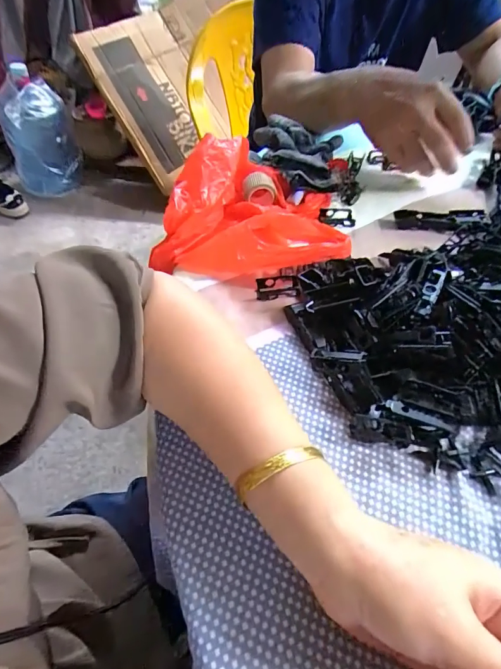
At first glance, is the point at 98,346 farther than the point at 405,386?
No

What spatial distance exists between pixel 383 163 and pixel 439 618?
0.508 metres

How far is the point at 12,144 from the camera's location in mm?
1917

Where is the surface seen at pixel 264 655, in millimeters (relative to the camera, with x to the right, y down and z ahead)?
(7, 163, 203)

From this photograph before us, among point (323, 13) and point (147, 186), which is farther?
point (147, 186)

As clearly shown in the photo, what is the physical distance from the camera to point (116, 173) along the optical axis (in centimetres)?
216.7

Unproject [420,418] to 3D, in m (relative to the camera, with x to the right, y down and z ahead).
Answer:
(0.115, 0.057, 0.269)

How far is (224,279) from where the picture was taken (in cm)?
37.9

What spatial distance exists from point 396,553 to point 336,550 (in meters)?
0.026

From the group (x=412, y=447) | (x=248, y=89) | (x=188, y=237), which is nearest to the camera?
(x=412, y=447)

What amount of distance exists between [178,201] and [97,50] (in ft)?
6.696

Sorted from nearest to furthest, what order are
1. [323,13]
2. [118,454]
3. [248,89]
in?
[323,13]
[118,454]
[248,89]

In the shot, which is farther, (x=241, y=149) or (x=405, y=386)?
(x=241, y=149)

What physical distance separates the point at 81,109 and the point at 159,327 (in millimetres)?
2256

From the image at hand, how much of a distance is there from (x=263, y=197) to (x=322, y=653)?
41.8 centimetres

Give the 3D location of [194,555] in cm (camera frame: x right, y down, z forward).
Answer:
(-3.2, 12.8, 23.0)

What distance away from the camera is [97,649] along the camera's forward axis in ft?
1.148

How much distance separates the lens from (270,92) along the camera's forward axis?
62.7 cm

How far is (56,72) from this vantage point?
2.153 metres

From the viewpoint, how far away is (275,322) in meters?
0.341

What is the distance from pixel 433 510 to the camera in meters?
0.250

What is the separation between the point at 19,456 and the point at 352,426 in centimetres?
21.3

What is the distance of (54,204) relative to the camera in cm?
196.4
